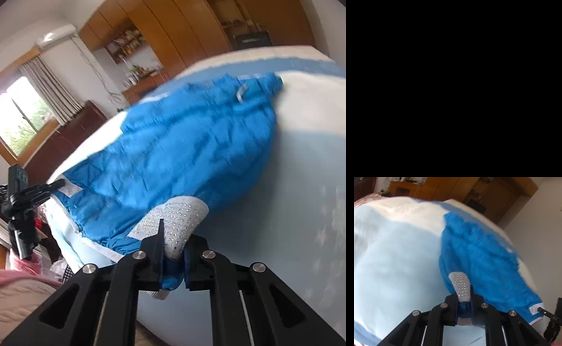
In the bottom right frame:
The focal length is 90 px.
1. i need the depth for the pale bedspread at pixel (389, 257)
6.4 inches
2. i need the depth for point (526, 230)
57.6 inches
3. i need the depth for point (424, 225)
12.2 inches
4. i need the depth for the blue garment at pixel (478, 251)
12.3 inches
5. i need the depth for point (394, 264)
6.4 inches
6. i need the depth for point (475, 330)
5.7 inches
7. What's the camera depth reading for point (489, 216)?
104.5 inches
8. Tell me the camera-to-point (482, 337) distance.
5.4 inches
